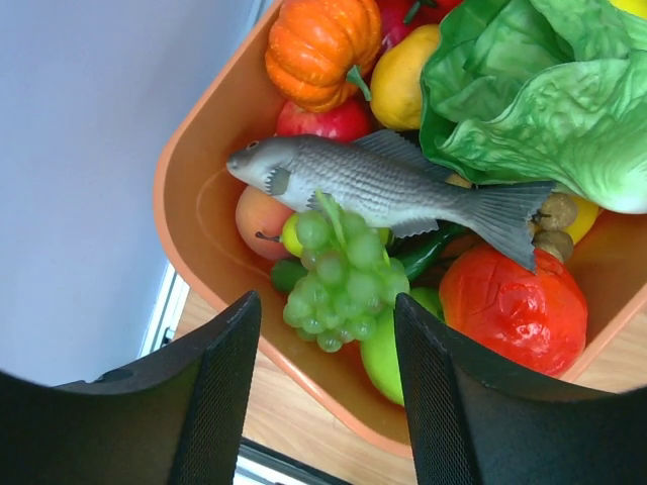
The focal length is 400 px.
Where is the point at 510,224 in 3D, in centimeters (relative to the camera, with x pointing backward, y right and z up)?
(-20.8, 9.5, 1.1)

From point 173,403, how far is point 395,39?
0.274 meters

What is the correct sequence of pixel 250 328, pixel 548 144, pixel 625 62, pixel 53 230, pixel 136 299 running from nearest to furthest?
pixel 250 328
pixel 625 62
pixel 548 144
pixel 53 230
pixel 136 299

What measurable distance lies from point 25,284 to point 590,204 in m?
0.418

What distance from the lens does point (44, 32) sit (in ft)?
0.789

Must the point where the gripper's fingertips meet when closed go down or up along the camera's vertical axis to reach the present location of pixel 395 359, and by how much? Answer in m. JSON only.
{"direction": "down", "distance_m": 0.050}

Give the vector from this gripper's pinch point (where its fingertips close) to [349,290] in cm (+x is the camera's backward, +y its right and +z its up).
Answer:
(-7.2, 1.2, -0.5)

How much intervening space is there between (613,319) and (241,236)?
0.260 metres

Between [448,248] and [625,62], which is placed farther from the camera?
[448,248]

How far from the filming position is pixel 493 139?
0.188 m

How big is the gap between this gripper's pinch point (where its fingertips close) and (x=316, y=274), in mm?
77

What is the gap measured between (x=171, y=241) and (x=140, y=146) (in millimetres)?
163

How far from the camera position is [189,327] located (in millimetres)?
424

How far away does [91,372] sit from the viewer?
1.314 ft

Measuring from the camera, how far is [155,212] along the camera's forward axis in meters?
0.245

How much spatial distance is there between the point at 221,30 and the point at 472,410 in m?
0.461

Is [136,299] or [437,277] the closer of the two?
[437,277]

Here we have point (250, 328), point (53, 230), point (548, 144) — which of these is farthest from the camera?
point (53, 230)

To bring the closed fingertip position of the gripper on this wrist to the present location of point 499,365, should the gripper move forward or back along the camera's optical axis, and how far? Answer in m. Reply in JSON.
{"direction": "back", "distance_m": 0.070}

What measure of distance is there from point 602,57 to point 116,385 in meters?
0.199

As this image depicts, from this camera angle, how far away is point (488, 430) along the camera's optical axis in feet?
0.201

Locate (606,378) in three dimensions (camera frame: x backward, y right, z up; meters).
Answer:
(-0.366, 0.259, -0.125)

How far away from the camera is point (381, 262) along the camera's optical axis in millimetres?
217

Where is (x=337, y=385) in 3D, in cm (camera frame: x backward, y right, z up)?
(-24.5, 0.4, -8.7)

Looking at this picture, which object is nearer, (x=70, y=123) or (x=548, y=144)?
(x=548, y=144)

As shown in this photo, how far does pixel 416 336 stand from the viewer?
111 millimetres

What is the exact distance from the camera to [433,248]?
9.77 inches
